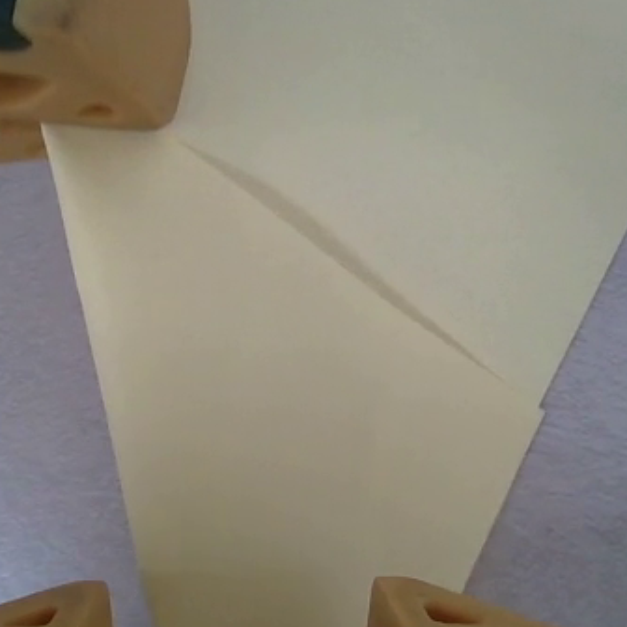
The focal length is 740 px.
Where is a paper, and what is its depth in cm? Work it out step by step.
Location: (308, 445)
Endpoints: (121, 481), (515, 396)
Apparent size = √((515 - 121)² + (481 - 396)²) = 403 px
Actual size ≈ 6.7 cm
Depth = focal length · actual size / apparent size = 740 · 6.7 / 403 = 12.3 cm
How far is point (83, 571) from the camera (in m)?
0.125
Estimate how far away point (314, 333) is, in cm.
12.5
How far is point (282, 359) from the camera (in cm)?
12.4
